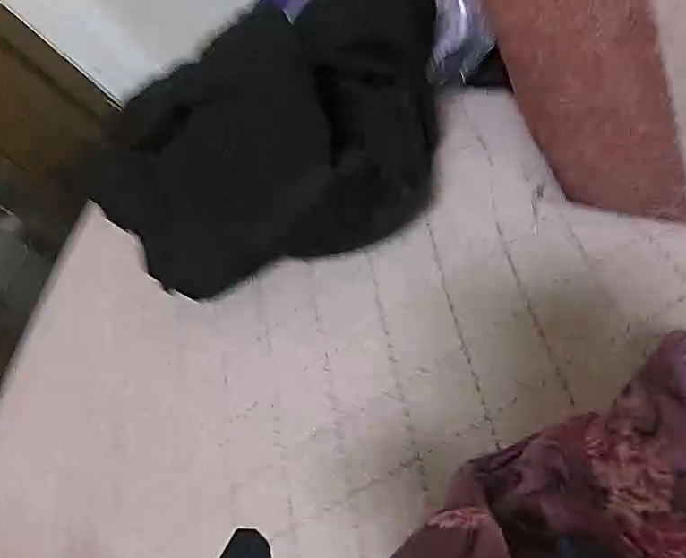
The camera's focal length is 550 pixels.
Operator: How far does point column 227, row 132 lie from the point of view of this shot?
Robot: 32.5 cm.
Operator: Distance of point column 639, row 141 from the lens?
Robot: 24.4 cm.
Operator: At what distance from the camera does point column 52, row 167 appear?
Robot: 94.3 cm.
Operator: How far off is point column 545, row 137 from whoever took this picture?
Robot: 27.7 cm.
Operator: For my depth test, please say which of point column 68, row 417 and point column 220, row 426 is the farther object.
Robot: Point column 68, row 417.
